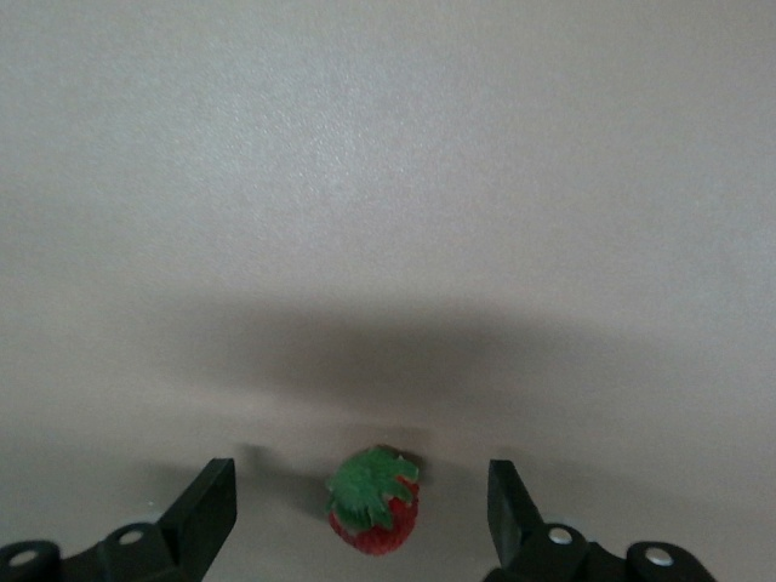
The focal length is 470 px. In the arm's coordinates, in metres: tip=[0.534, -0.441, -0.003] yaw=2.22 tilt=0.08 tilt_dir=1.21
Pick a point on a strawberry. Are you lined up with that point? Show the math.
Strawberry: pixel (372, 502)
Spot straight below the gripper: (362, 473)
Offset right in the picture: about 0.004 m
Offset up in the picture: about -0.001 m
Picture right, in the arm's axes = (cos(yaw), sin(yaw)) = (cos(2.22), sin(2.22)) = (-0.605, 0.797)
Picture up, in the arm's axes = (-sin(yaw), cos(yaw)) = (-0.797, -0.605)
Move = offset right * picture right + offset up * picture up = 0.004 * (-0.605, 0.797) + (-0.001) * (-0.797, -0.605) = (-0.002, 0.004) m
New position = tip + move = (0.534, -0.441) + (-0.002, 0.004) = (0.532, -0.437) m
Distance to move = sqrt((-0.002)^2 + 0.004^2) = 0.004 m
Lined up (within 0.02 m)? 0.004 < 0.02, so yes
